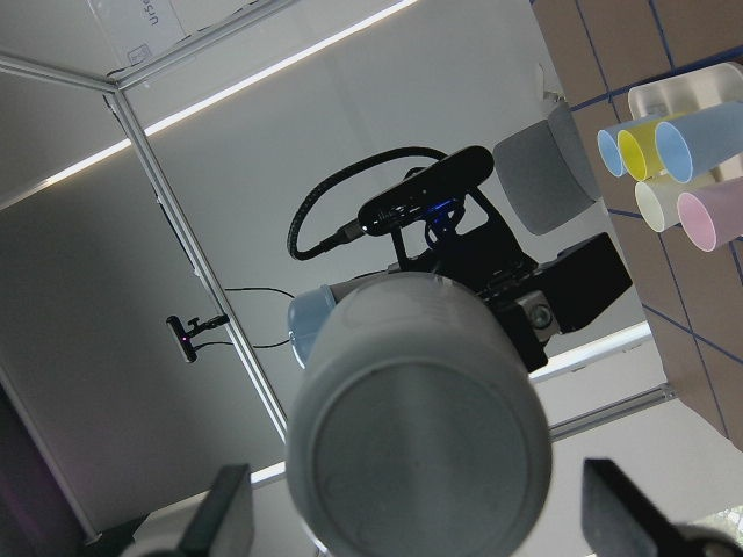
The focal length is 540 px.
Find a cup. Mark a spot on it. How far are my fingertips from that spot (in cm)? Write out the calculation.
Where the fingertips would meet: pixel (414, 477), depth ~ 16.0 cm
Cup: pixel (700, 139), depth ~ 58.5 cm
Forward = object depth - fingertip depth = 58.5 - 16.0 = 42.5 cm
Right of the fingertips ~ 34.2 cm
Down from the fingertips ~ -20.8 cm
Distance = sqrt(forward**2 + right**2 + down**2) = sqrt(42.5**2 + 34.2**2 + (-20.8)**2) = 58.4 cm
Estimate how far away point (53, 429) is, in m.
2.656
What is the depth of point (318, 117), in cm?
229.7
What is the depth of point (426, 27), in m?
2.198
